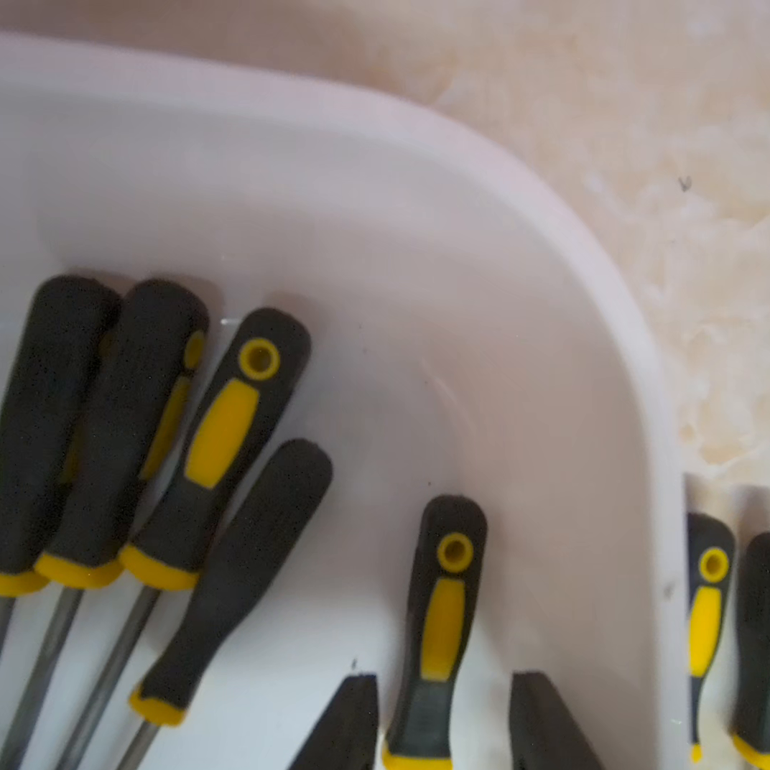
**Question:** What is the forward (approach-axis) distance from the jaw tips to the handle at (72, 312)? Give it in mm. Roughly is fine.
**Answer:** 34

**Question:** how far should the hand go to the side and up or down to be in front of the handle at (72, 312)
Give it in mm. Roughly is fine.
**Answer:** 74 left, 63 up

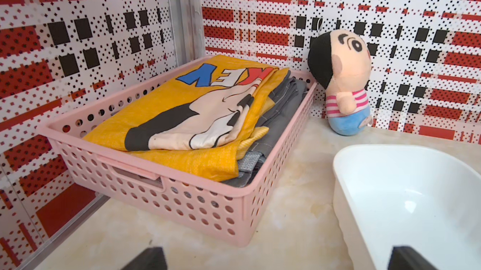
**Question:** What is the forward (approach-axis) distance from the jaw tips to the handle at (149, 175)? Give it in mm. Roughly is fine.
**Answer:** 116

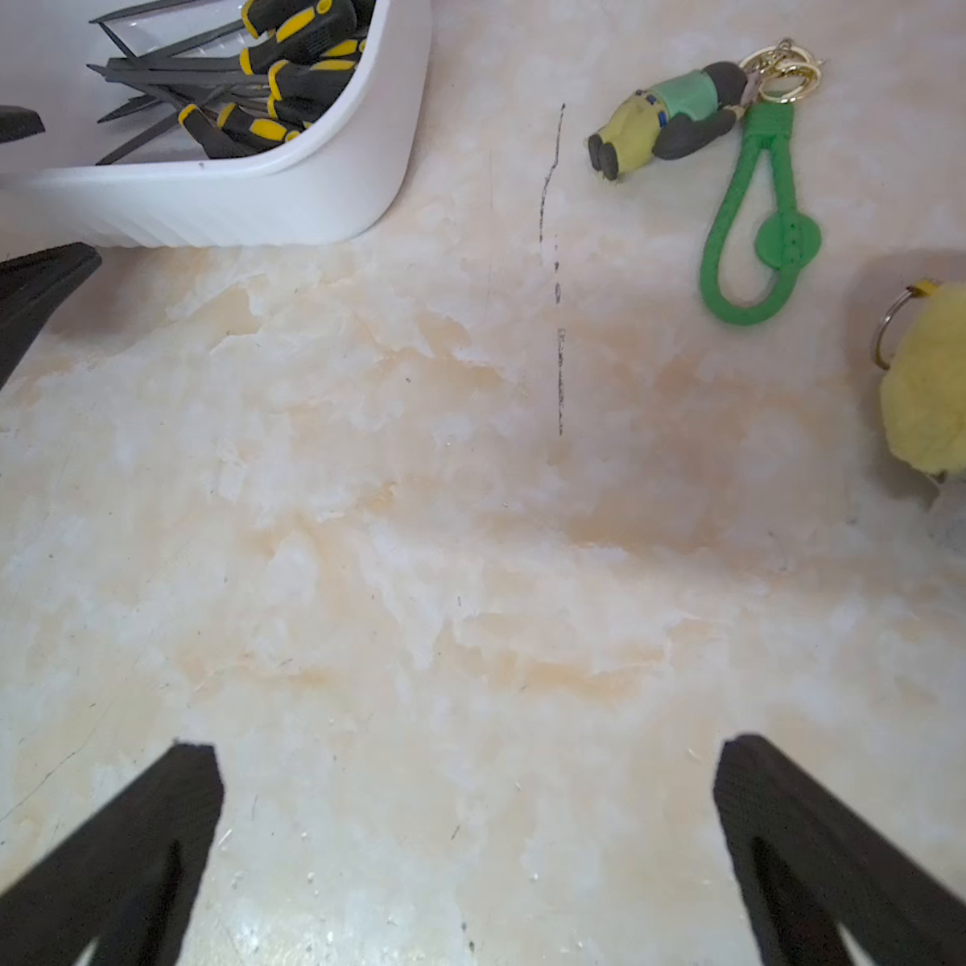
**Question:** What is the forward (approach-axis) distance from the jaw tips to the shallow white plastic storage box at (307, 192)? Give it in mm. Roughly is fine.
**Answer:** 180

